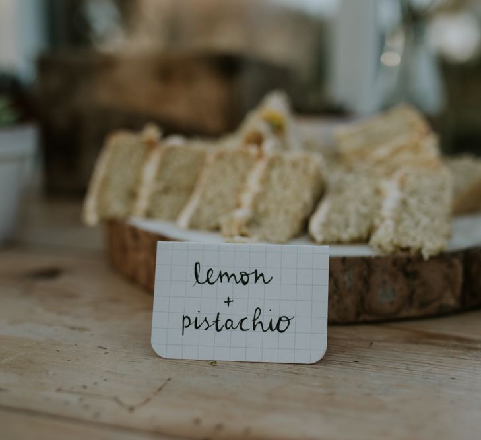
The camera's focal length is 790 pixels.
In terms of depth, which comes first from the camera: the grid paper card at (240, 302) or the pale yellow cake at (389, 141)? grid paper card
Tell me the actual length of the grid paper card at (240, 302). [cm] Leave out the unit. 8.6
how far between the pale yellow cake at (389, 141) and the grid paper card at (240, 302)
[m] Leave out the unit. 0.242
